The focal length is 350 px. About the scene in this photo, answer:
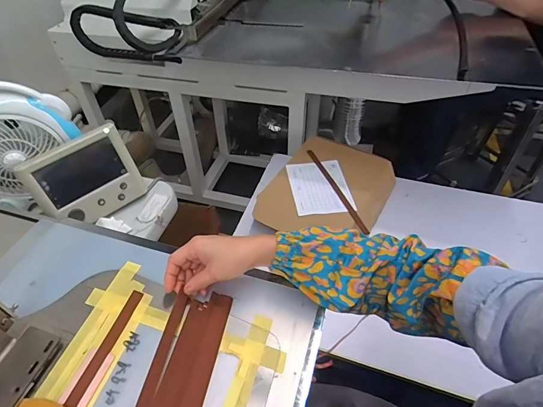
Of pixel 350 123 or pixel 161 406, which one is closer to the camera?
pixel 161 406

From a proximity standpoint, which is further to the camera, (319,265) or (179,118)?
(179,118)

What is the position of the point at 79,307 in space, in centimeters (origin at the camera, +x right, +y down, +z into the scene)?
(-26.2, 14.2, 45.4)

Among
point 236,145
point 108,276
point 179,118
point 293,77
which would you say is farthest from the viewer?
point 236,145

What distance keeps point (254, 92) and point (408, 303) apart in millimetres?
902

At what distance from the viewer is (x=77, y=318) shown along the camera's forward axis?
44.5 centimetres

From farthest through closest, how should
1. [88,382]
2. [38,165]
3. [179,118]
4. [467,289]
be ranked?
[179,118] → [38,165] → [88,382] → [467,289]

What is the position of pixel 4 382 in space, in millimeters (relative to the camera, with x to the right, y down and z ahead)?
(-304, 203, 374)

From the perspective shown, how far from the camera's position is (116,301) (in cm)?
46.2

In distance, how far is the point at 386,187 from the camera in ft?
3.574

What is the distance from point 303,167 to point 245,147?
80.3 centimetres

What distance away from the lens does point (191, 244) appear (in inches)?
17.06

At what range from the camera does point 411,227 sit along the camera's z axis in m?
1.020

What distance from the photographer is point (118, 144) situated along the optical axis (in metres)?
0.701

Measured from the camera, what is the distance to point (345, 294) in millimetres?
426

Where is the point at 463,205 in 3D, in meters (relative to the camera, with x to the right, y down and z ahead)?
(0.555, 0.006, 1.057)

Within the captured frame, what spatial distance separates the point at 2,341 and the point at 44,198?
0.327 metres

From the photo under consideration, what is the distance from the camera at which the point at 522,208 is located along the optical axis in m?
1.026

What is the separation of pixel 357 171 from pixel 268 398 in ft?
2.716

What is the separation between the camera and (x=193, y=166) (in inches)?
60.07

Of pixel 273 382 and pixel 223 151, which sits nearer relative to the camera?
pixel 273 382

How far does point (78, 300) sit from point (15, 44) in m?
1.943

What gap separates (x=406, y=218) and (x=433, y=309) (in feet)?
2.156
